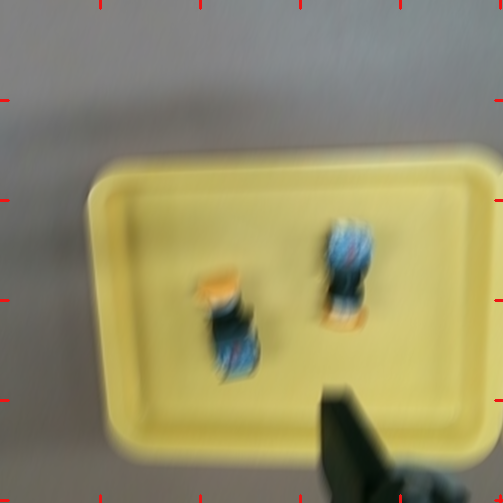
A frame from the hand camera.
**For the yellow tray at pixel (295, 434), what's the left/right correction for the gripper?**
Right by 10.9 cm

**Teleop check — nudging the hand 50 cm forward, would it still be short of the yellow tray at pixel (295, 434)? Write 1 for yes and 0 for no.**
0

